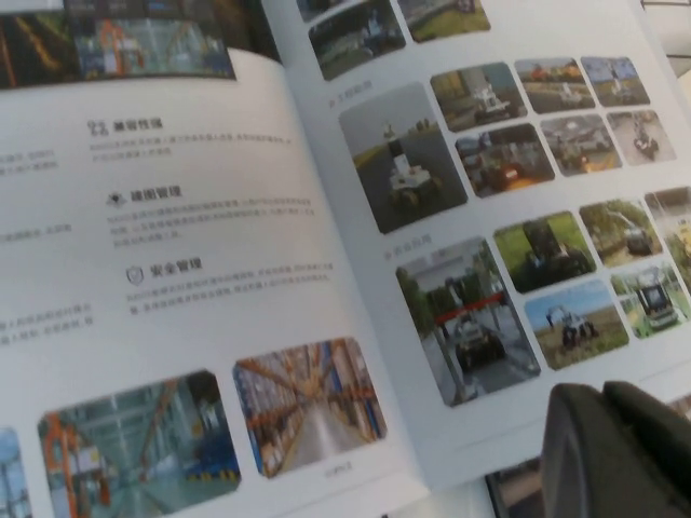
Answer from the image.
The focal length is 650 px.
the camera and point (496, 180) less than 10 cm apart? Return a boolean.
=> False
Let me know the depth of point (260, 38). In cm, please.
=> Somewhere near 32 cm.
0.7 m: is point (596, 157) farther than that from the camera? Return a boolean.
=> False
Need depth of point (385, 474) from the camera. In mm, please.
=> Approximately 249 mm.
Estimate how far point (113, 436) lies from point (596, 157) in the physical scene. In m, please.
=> They're about 0.24 m apart.
